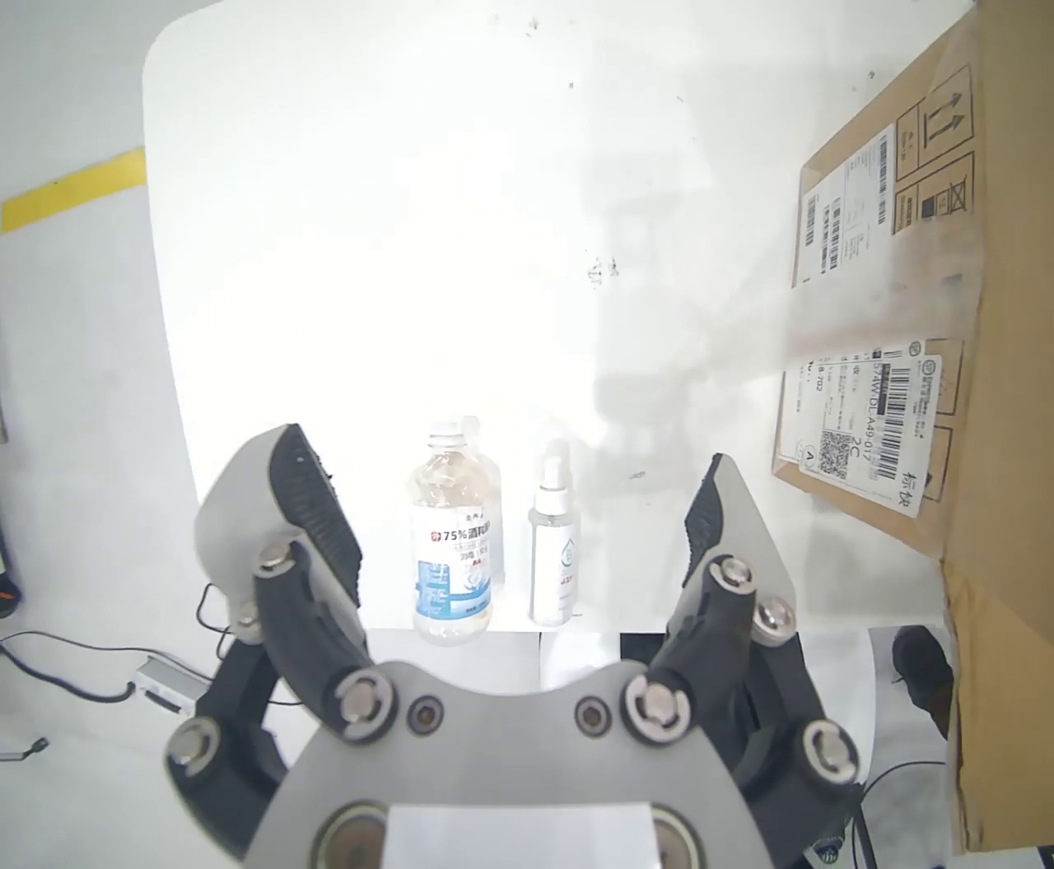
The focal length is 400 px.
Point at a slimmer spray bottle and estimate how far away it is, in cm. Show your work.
Position in the image: (553, 544)
Edge pixels: (553, 440), (553, 627)
Apparent size = 627 - 440 = 187 px
Actual size ~ 15.5 cm
Depth = focal length * actual size / apparent size = 400 * 15.5 / 187 = 33.2 cm
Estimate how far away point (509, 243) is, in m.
0.310
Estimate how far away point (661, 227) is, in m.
0.294
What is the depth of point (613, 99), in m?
0.283
